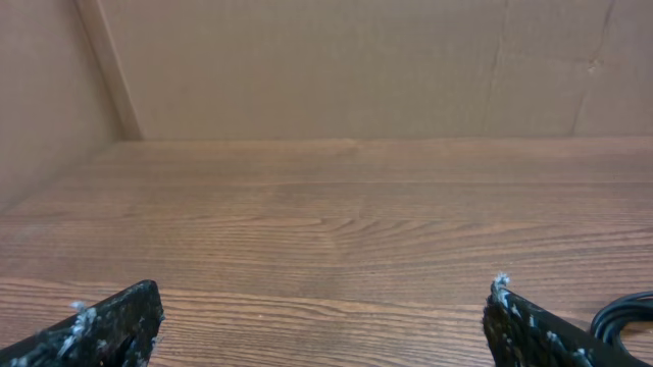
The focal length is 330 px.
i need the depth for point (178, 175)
I'd estimate 547 mm.
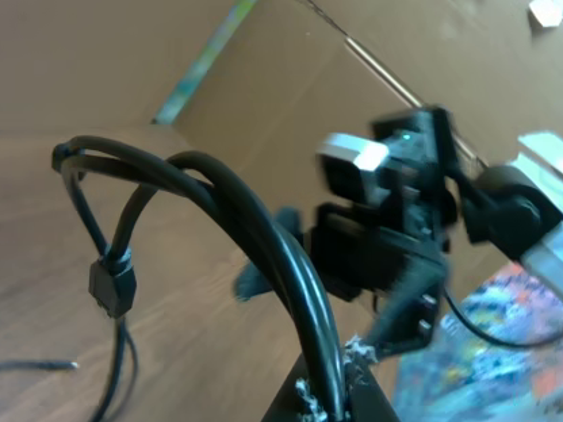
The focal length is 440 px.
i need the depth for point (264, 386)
I'd estimate 683 mm.
